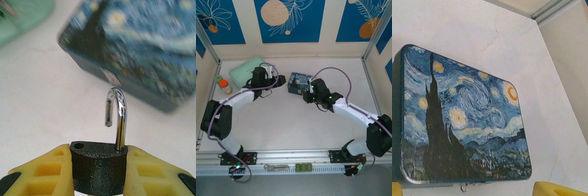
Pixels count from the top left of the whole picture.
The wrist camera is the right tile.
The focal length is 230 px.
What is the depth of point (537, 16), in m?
0.704
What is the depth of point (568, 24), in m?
0.674
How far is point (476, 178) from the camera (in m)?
0.215
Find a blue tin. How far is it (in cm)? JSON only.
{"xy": [458, 120], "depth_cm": 22.4}
